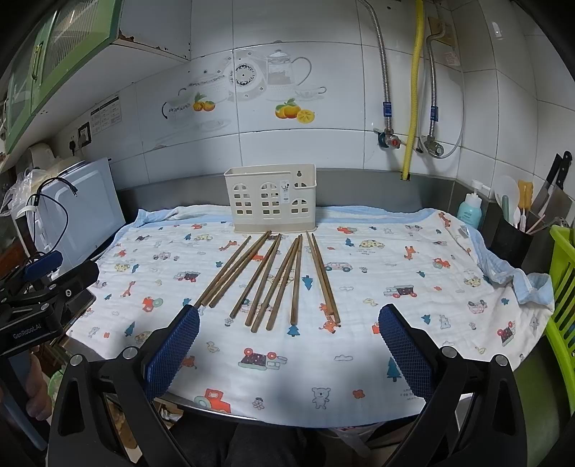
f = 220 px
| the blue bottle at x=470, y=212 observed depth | 40.1 cm. |
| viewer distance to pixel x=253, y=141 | 53.9 cm. |
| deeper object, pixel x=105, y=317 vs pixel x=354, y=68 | Pixel x=354, y=68. |
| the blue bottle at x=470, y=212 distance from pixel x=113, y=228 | 101.8 cm. |
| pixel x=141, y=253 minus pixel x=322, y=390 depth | 25.7 cm. |
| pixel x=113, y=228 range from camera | 55.1 cm. |
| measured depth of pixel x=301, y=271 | 38.6 cm. |
